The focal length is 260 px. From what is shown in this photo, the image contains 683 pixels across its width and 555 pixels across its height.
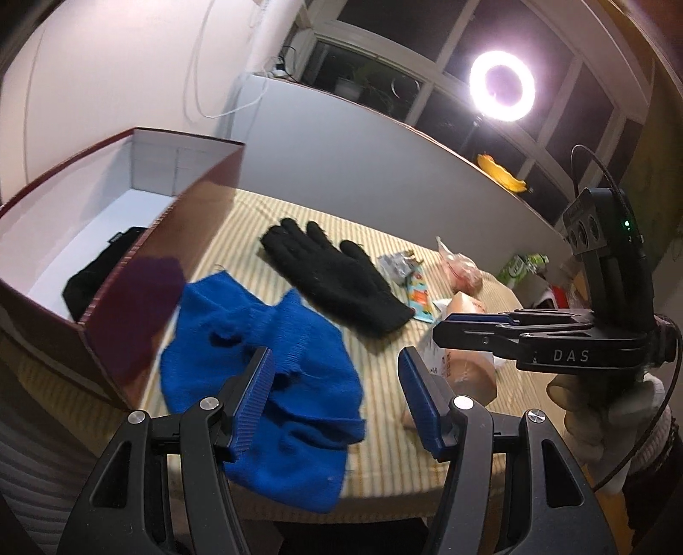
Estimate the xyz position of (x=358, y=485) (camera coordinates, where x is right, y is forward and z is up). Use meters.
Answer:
(0.016, 0.144, -0.142)

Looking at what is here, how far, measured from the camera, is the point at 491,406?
9.43 inches

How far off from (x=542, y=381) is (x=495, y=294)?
213 millimetres

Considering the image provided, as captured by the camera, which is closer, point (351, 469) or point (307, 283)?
point (351, 469)

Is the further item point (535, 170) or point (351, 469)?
point (535, 170)

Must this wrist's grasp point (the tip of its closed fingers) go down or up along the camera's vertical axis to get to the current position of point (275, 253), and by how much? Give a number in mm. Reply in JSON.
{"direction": "up", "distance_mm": 67}

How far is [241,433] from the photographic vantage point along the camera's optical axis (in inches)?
2.64

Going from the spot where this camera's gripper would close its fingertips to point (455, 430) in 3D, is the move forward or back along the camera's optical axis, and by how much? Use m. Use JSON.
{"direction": "back", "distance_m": 0.066}

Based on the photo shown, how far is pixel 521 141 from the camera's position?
1.19m

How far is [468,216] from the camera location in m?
0.78

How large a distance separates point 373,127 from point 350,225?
1.234 feet

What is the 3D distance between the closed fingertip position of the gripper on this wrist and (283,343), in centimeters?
5.5

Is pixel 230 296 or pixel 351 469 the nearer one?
pixel 351 469

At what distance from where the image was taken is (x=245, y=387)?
0.08 metres

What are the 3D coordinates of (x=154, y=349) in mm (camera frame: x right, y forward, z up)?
(-132, 153, -47)

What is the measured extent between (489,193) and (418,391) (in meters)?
0.86

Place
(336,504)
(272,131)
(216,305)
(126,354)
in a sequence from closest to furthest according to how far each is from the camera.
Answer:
(126,354) → (336,504) → (216,305) → (272,131)

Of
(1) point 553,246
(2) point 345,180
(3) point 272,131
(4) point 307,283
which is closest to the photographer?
(4) point 307,283

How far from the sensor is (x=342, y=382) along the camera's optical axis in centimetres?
17.9

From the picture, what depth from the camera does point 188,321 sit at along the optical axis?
18.5 cm

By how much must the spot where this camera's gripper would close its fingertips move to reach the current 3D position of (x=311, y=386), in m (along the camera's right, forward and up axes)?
(-0.016, 0.039, -0.035)

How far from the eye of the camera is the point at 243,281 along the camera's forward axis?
0.25 meters

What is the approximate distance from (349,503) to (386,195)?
746 mm

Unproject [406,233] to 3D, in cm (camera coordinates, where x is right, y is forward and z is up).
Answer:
(22.9, 82.2, 16.5)

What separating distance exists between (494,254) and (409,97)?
923 mm

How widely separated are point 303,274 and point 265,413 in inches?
5.80

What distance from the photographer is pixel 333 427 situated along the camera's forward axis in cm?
15.5
